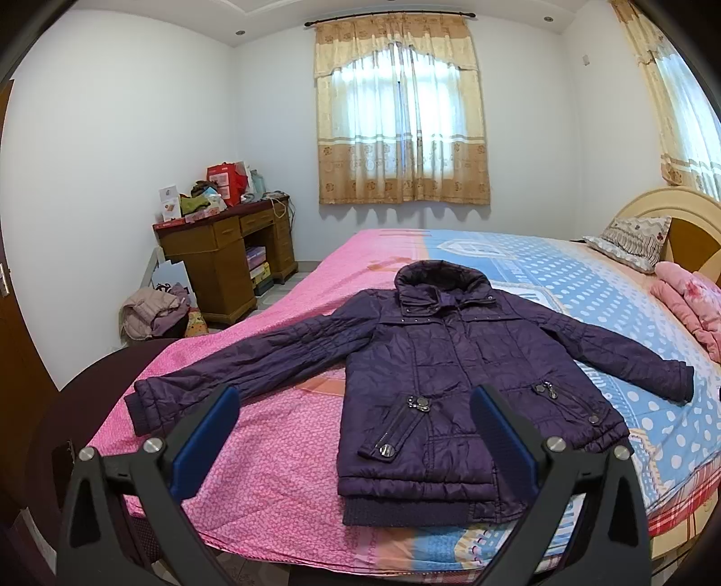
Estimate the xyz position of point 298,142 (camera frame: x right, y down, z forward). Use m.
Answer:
(-0.489, -1.510, 2.203)

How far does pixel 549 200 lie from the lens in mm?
1895

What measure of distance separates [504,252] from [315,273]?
0.840 metres

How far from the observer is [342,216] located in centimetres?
245.4

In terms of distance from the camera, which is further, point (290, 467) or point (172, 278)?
point (172, 278)

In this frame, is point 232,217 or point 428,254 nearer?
point 428,254

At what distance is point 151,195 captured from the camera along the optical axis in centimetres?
147.4

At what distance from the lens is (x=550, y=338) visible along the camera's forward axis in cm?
45.4

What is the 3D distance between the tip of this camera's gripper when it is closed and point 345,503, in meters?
0.212

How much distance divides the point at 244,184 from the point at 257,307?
1.137 m

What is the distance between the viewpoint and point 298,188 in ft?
7.919

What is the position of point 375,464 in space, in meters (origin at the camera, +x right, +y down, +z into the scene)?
(0.027, 0.178, 0.273)

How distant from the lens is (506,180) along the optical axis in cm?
195.2

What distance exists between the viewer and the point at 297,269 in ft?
8.985

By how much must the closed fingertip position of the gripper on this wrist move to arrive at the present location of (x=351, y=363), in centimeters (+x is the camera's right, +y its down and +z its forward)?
(0.0, 6.3, 32.5)

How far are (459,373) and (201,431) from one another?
41.8 centimetres

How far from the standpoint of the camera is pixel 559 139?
1.602 meters

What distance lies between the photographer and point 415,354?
472mm

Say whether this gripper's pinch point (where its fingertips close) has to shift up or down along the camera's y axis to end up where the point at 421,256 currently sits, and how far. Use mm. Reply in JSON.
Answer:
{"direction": "up", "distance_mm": 231}

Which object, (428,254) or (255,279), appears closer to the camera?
(428,254)

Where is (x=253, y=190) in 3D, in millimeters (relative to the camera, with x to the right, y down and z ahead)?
(-904, -1062, 2281)

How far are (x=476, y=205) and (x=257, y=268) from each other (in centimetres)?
196.3

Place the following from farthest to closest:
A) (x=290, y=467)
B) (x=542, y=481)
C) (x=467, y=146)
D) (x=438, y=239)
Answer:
1. (x=467, y=146)
2. (x=438, y=239)
3. (x=290, y=467)
4. (x=542, y=481)

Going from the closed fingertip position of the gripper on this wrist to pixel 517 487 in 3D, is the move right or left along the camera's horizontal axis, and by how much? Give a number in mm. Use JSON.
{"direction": "right", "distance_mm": 51}

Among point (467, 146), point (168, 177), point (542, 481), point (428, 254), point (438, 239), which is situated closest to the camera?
point (542, 481)

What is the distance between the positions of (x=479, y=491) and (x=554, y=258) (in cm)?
116.9

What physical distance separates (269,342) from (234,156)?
2.611 metres
